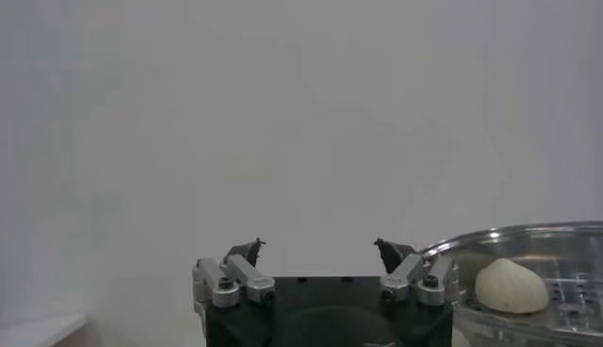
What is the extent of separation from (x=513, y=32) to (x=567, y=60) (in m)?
0.12

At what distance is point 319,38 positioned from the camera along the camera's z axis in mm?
596

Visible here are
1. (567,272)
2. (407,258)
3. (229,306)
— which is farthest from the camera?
(567,272)

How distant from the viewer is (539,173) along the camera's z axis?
2.009 feet

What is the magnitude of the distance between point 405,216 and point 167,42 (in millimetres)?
579

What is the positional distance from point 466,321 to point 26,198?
2.584ft

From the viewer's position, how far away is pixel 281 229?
621 millimetres

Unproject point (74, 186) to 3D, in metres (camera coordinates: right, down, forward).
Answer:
(-0.459, 0.023, 0.618)

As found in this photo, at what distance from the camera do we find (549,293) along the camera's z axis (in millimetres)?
366

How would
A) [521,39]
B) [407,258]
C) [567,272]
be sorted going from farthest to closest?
[521,39], [567,272], [407,258]

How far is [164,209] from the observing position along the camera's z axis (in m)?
0.62

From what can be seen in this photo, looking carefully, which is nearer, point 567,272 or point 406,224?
point 567,272

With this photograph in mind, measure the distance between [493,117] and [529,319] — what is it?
0.41 meters

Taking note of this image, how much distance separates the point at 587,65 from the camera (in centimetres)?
60.3

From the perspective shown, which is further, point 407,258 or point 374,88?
point 374,88

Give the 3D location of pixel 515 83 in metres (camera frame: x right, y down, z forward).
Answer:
(0.417, -0.179, 0.602)

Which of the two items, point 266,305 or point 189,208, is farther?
point 189,208

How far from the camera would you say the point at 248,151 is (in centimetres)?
61.1

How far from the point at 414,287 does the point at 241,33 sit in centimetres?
57.4

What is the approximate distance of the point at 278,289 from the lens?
6.53 inches

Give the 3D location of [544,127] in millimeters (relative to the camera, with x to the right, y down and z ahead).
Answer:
(477, -93, 607)

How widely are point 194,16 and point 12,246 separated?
0.59 metres

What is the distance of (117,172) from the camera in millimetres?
616
